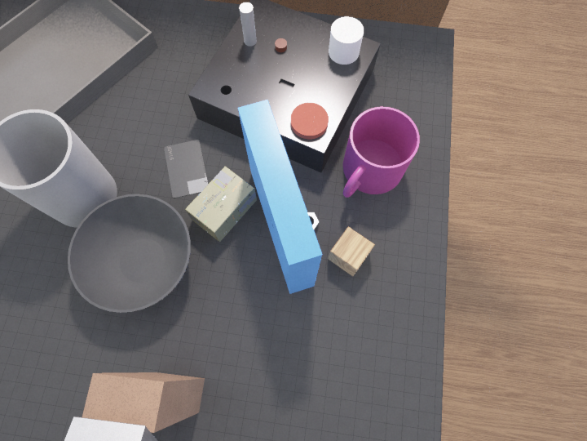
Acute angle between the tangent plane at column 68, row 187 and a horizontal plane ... 89°
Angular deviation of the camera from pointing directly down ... 19°
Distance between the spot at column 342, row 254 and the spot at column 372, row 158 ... 171 mm
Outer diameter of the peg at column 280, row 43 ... 18 mm
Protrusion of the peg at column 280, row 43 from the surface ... 9 mm
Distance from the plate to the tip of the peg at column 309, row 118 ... 10 mm
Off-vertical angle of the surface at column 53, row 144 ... 1°
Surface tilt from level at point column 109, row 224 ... 55°
